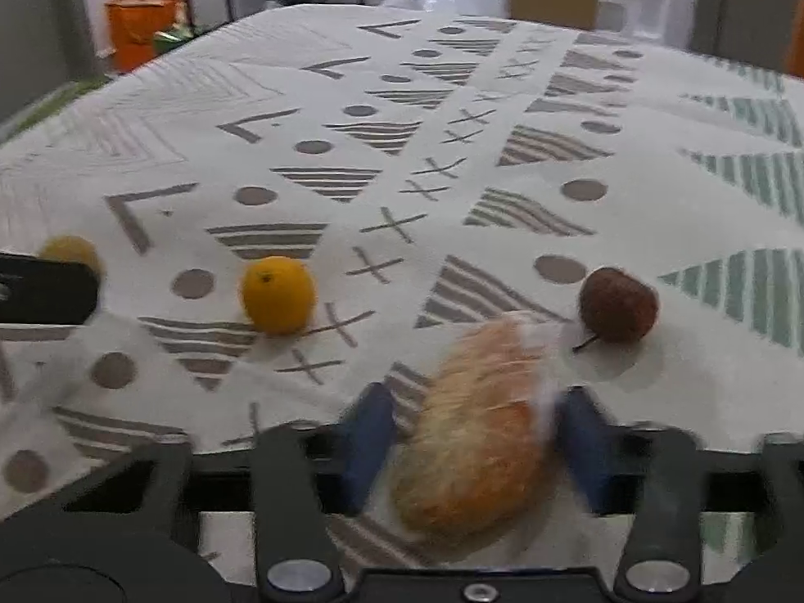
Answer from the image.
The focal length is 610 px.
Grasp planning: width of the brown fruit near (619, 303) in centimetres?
2.6 cm
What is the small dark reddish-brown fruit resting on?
A patterned white tablecloth
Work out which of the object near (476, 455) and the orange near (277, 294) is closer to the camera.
the object near (476, 455)
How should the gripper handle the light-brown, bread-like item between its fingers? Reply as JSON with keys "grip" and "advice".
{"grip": "gentle", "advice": "Close the fingers slowly and evenly on both sides, and stop squeezing once it is held so it isn't crushed."}
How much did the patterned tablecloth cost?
Can't tell from the photo
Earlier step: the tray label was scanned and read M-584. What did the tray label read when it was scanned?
M-584
